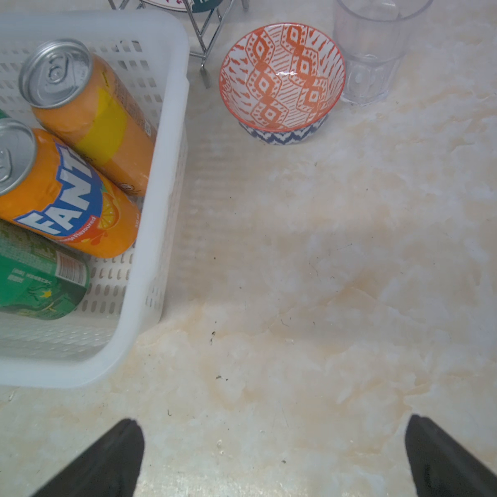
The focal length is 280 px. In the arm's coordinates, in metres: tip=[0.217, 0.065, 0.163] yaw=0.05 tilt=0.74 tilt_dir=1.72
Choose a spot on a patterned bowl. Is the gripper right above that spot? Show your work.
Patterned bowl: pixel (281, 81)
Where the gripper would land: (292, 374)
Error right in the image ≈ -0.009 m
Error up in the image ≈ 0.276 m
Image right, in the arm's axes = (cos(yaw), sin(yaw)) = (cos(0.05), sin(0.05)) = (0.999, 0.050)
Image up, in the arm's axes = (-sin(yaw), cos(yaw)) = (-0.050, 0.999)
Move = error right * image right + error up * image up = -0.009 * (0.999, 0.050) + 0.276 * (-0.050, 0.999) = (-0.023, 0.275) m
New position = tip + move = (0.217, 0.065) + (-0.023, 0.275) = (0.194, 0.340) m
Distance to move = sqrt((-0.023)^2 + 0.275^2) = 0.276 m
Lined up (within 0.02 m)? 0.276 >= 0.02, so no
